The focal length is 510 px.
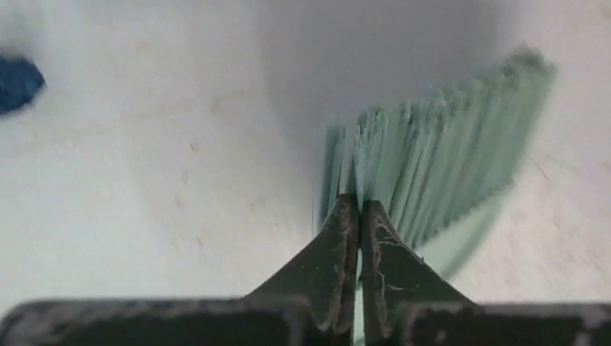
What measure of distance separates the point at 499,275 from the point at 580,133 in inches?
3.28

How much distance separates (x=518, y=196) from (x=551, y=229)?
1.11 inches

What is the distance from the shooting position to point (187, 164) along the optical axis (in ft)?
0.749

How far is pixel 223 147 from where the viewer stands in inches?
8.89

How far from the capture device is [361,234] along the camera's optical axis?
0.373ft

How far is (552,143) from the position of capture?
23.1 centimetres

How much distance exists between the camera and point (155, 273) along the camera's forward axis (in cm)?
24.7

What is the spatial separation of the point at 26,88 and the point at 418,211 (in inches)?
6.03

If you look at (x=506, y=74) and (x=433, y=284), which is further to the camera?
(x=506, y=74)

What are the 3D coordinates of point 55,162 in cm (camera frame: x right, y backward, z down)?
(-10.3, -22.6, -0.5)

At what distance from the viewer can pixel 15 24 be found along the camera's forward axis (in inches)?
8.08

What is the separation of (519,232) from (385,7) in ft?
0.430

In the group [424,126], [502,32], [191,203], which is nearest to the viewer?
[424,126]

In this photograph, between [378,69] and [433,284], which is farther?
[378,69]

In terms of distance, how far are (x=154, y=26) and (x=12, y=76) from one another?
0.054m

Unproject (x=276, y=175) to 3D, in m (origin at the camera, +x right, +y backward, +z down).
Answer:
(-0.012, -0.231, 0.001)

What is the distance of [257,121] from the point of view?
22.2 cm

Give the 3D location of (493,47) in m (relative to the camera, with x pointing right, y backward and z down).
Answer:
(0.083, -0.213, -0.055)

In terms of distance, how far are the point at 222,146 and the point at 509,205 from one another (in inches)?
5.50

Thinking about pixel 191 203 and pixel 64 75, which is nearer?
pixel 64 75

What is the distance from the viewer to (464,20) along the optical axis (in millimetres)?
209

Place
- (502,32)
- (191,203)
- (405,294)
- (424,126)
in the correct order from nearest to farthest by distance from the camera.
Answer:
1. (405,294)
2. (424,126)
3. (502,32)
4. (191,203)

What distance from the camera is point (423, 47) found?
0.212 m
